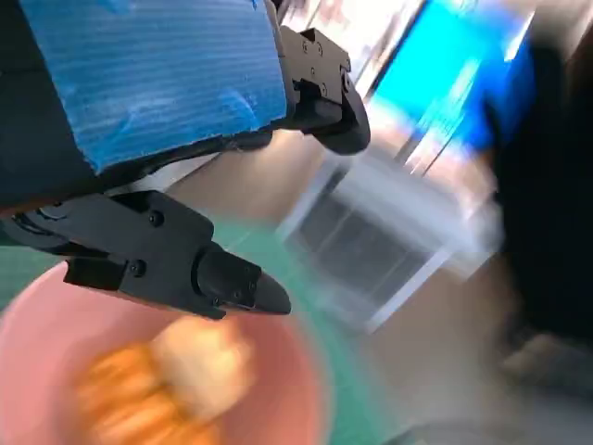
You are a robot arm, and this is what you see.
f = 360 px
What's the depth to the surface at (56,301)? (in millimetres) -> Maybe 219 mm.
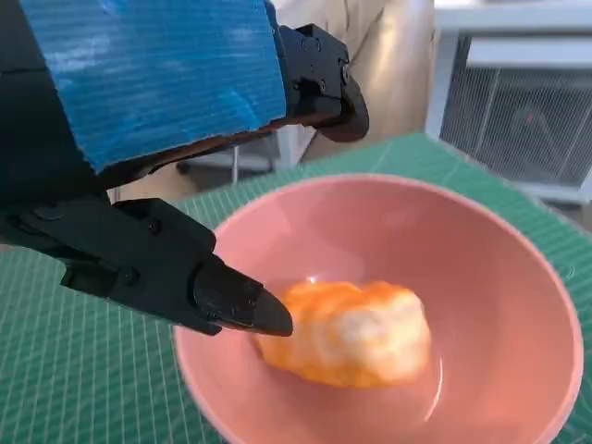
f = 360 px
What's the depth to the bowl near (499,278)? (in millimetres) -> Maybe 220 mm.
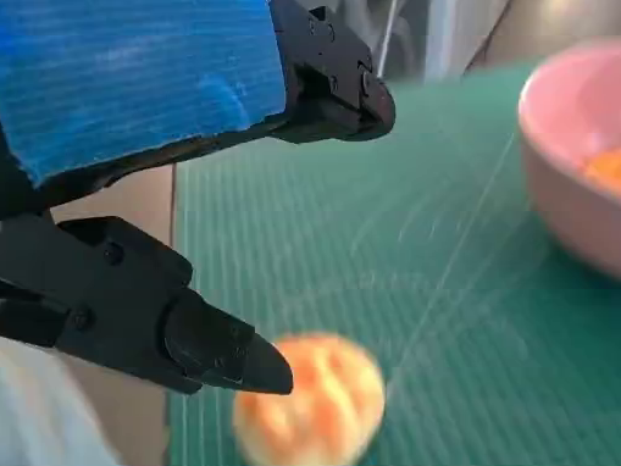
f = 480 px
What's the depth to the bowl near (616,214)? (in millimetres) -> Maybe 238 mm.
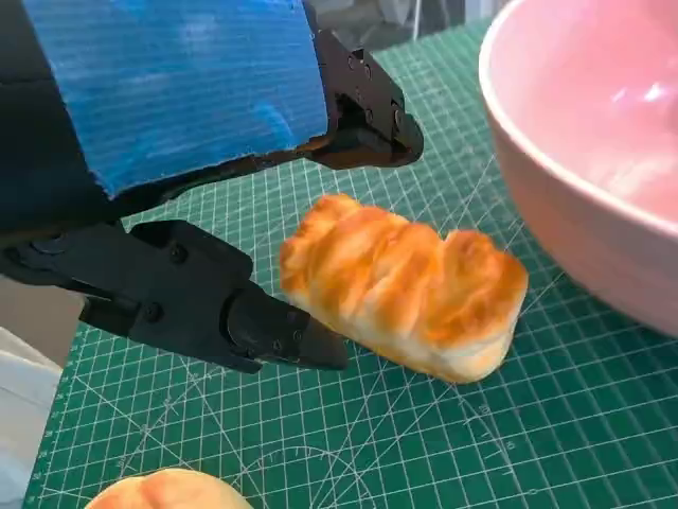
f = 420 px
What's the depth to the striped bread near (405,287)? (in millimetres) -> Maybe 158 mm.
